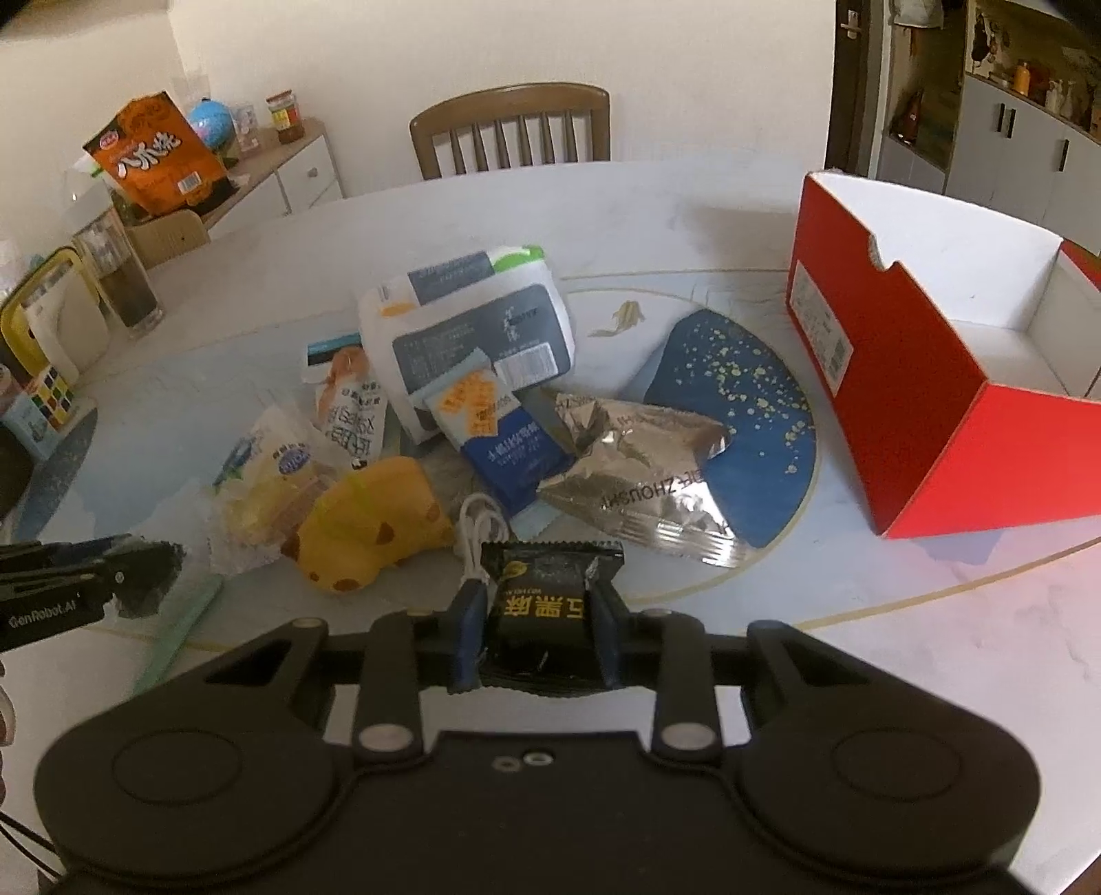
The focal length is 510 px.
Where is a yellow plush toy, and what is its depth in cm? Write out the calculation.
Location: (384, 514)
Opposite edges: (340, 480), (382, 568)
Apparent size = √((382 − 340)² + (568 − 480)²) = 98 px
Actual size ≈ 4.3 cm
Depth = focal length × actual size / apparent size = 510 × 4.3 / 98 = 22.4 cm
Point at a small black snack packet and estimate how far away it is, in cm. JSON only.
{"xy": [541, 648], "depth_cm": 12.8}
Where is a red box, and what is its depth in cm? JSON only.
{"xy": [927, 318], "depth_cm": 16.5}
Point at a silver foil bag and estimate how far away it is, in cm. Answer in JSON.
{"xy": [636, 482], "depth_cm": 20.9}
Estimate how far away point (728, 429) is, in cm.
26.9
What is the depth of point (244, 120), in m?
0.902
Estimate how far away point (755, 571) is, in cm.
21.8
